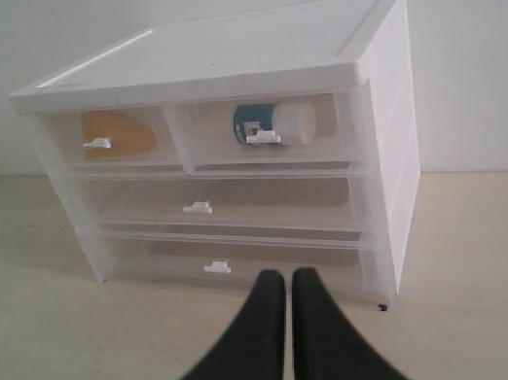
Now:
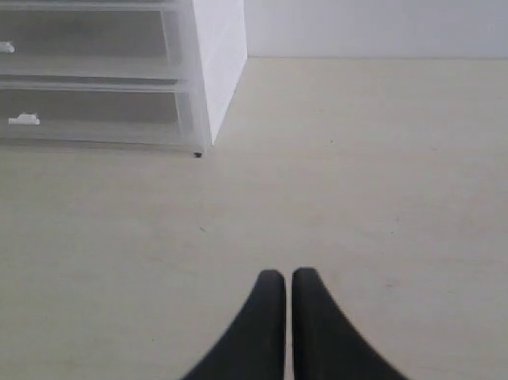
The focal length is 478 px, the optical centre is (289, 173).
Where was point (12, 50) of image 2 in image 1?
[210, 211]
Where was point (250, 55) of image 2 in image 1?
[423, 171]
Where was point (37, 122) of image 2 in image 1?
[228, 271]
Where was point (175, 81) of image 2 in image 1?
[358, 234]
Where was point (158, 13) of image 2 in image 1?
[345, 179]
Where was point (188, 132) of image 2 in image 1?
[371, 283]
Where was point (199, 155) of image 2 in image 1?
[385, 307]
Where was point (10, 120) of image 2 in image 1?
[205, 268]
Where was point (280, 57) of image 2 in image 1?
[457, 172]
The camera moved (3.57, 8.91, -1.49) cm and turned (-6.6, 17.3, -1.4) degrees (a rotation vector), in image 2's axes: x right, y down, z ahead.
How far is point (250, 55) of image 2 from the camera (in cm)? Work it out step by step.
In image 1: (423, 171)
Lens distortion: small
Corrected for the turn = (423, 171) rotated by (6.6, -17.3, 1.4) degrees = (276, 118)
Disparity in y = 118 - 55 = 63 px
Pixels from centre = 118 - 173 = -55 px
Depth = (focal length * move down - pixels from centre * move ahead) / disparity = (478 * 8.91 - (-55) * (-1.49)) / 63 = (4258.98 - 81.95) / 63 = 4177.03 / 63 = 66.3 cm
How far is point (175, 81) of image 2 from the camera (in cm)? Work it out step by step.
In image 1: (358, 234)
Lens distortion: small
Corrected for the turn = (358, 234) rotated by (6.6, -17.3, 1.4) degrees = (212, 178)
Disparity in y = 178 - 81 = 97 px
Pixels from centre = 178 - 173 = 5 px
Depth = (focal length * move down - pixels from centre * move ahead) / disparity = (478 * 8.91 - 5 * (-1.49)) / 97 = (4258.98 - (-7.45)) / 97 = 4266.43 / 97 = 44.0 cm
